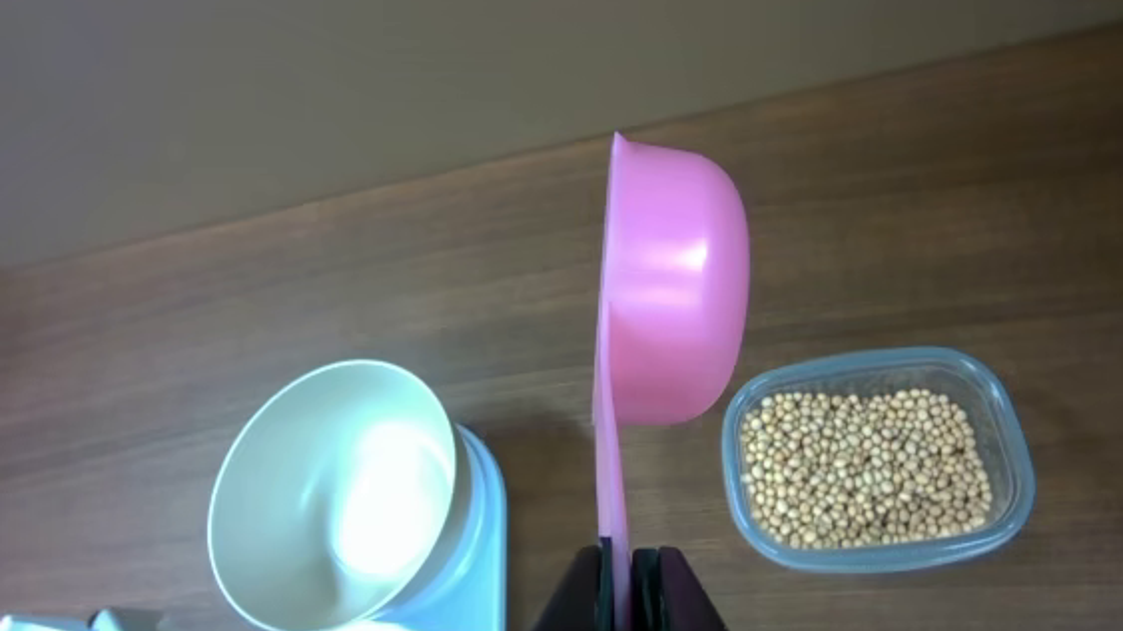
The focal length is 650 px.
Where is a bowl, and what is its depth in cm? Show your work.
Position in the image: (920, 368)
Edges: (724, 478), (1026, 445)
Apparent span = sqrt((1026 - 724)**2 + (478 - 445)**2) = 304 px
Actual span ~ 16.0 cm
Depth = focal length * actual span / apparent span = 650 * 16.0 / 304 = 34.2 cm
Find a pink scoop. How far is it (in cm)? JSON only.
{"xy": [667, 250], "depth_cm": 12.1}
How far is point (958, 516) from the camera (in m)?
0.363
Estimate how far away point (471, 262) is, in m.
0.575
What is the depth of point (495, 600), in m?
0.421
